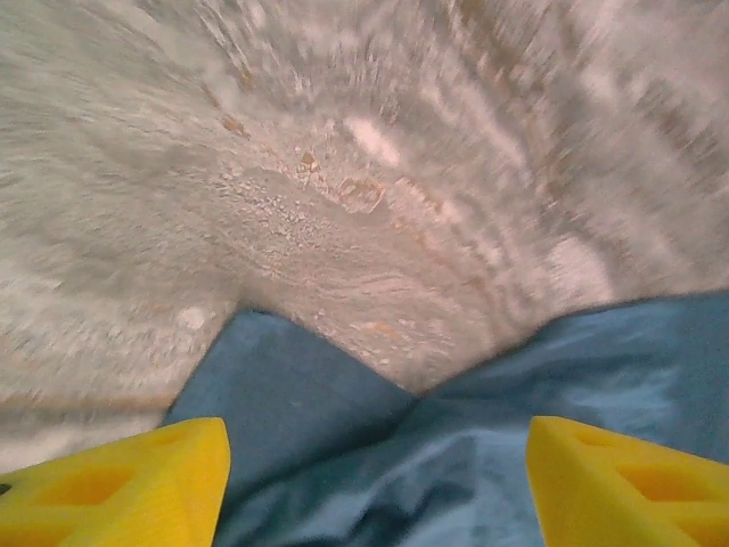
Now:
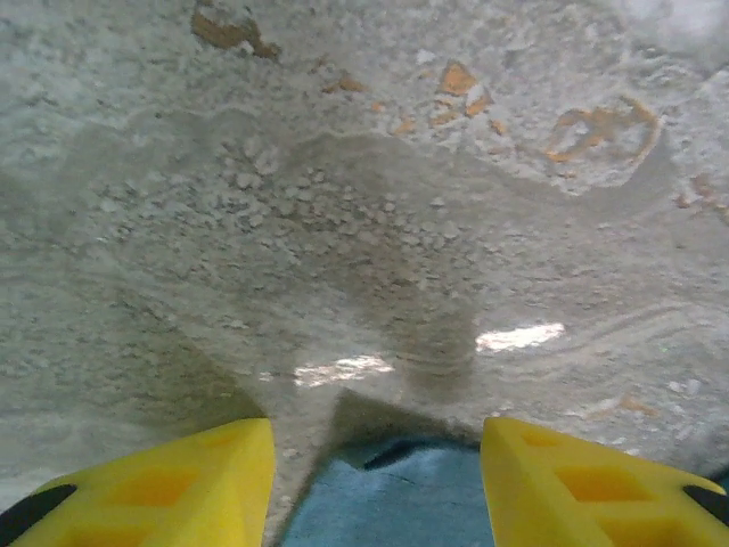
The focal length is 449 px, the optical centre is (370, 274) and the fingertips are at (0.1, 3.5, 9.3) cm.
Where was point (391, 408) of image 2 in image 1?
[266, 299]
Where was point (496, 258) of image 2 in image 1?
[319, 232]
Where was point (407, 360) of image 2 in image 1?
[277, 274]
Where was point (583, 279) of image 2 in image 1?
[356, 251]
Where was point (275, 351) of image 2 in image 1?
[219, 253]
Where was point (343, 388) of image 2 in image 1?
[244, 281]
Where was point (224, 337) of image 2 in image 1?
[199, 241]
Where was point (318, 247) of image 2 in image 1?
[247, 210]
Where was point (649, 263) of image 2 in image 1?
[383, 251]
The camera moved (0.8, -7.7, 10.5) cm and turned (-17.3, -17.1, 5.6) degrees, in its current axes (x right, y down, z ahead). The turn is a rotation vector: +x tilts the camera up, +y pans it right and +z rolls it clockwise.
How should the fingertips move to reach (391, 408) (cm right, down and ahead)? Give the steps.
Same point in image 1: (266, 299)
Lens distortion: small
With the camera's turn undone = (266, 299) rotated by (17.3, 17.1, -5.6) degrees = (398, 165)
Shift in y = 165 - 408 = -243 px
Pixels from centre = 165 - 274 = -109 px
Depth = (focal length * move down - pixels from centre * move ahead) / shift = (449 * (-7.7) - (-109) * 10.5) / (-243) = (-3457.3 - (-1144.5)) / (-243) = -2312.8 / (-243) = 9.5 cm
Right of the camera = (x - centre x) * depth / focal length = (391 - 370) * 9.5 / 449 = 0.4 cm
Down from the camera = (y - centre y) * depth / focal length = (408 - 274) * 9.5 / 449 = 2.8 cm
Offset = (right, down, depth) - fingertips = (0.4, 2.8, 9.5) - (0.1, 3.5, 9.3) = (0.3, -0.7, 0.2) cm
If I closed now, would that point be between the fingertips? maybe
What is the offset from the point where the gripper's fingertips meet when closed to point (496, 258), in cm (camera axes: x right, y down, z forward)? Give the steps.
Same point in image 1: (319, 232)
Lens distortion: small
With the camera's turn undone = (319, 232) rotated by (17.3, 17.1, -5.6) degrees = (445, 84)
Shift in y = 84 - 258 = -174 px
Pixels from centre = 84 - 274 = -190 px
Depth = (focal length * move down - pixels from centre * move ahead) / shift = (449 * (-7.7) - (-190) * 10.5) / (-174) = (-3457.3 - (-1995)) / (-174) = -1462.3 / (-174) = 8.4 cm
Right of the camera = (x - centre x) * depth / focal length = (496 - 370) * 8.4 / 449 = 2.4 cm
Down from the camera = (y - centre y) * depth / focal length = (258 - 274) * 8.4 / 449 = -0.3 cm
Offset = (right, down, depth) - fingertips = (2.4, -0.3, 8.4) - (0.1, 3.5, 9.3) = (2.3, -3.8, -0.9) cm
If I closed now, would that point be between the fingertips? no
